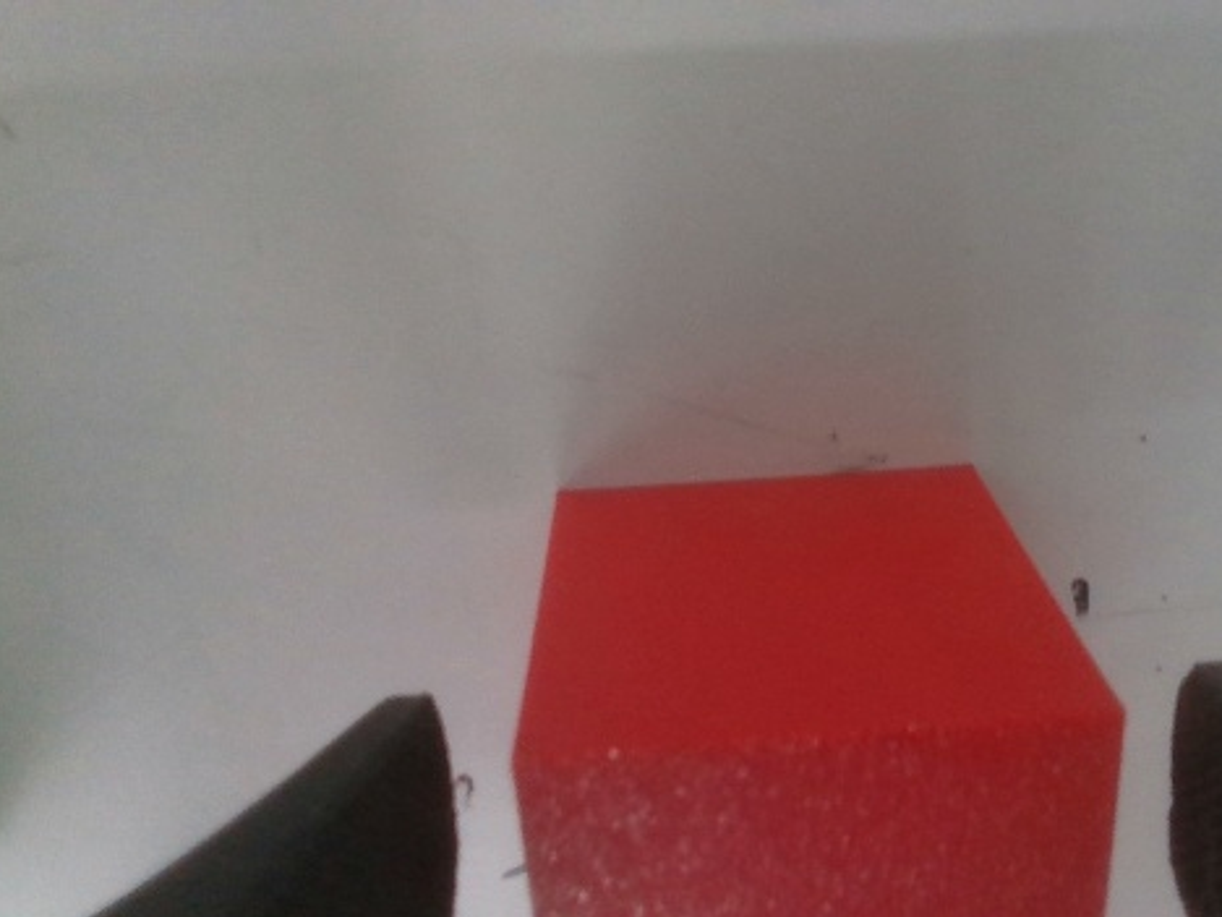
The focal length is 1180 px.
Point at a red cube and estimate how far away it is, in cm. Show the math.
Location: (818, 748)
Edges: (523, 704), (1118, 704)
Size in pixels = 1118 - 523 = 595 px
Actual size ≈ 4.9 cm
Depth = focal length × actual size / size in pixels = 1180 × 4.9 / 595 = 9.7 cm
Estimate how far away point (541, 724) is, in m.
0.10
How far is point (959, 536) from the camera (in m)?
0.12
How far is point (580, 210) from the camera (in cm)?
12.2
